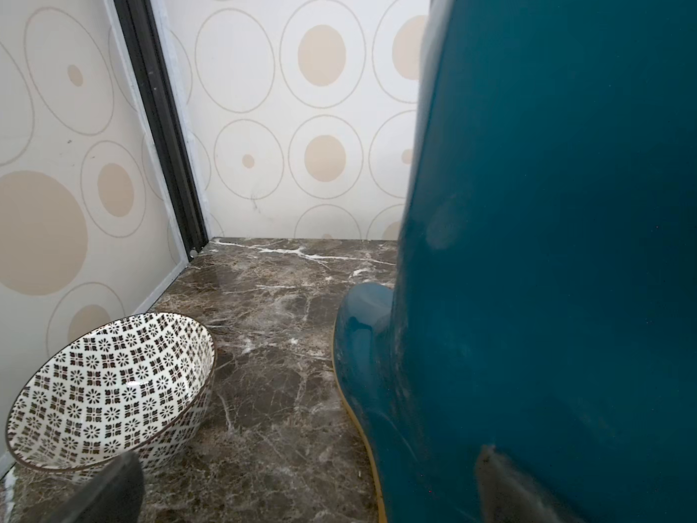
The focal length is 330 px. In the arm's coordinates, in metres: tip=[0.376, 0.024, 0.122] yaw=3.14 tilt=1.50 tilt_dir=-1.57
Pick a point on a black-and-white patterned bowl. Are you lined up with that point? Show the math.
Black-and-white patterned bowl: at (110, 392)
Going straight down, the gripper lands: below the image
Offset right in the image ≈ -0.153 m
Offset up in the image ≈ 0.119 m
Image right, in the arm's axes = (cos(yaw), sin(yaw)) = (cos(3.14), sin(3.14)) = (-1.000, 0.002)
Image up, in the arm's axes = (-sin(yaw), cos(yaw)) = (-0.002, -1.000)
Move = offset right × image right + offset up × image up = -0.153 × (-1.000, 0.002) + 0.119 × (-0.002, -1.000) = (0.153, -0.119) m
Target = tip + move = (0.376, 0.024) + (0.153, -0.119) = (0.529, -0.095) m
Distance to move = √(0.153² + (-0.119)²) = 0.194 m
Lined up (within 0.02 m)? 0.194 ≥ 0.02, so no
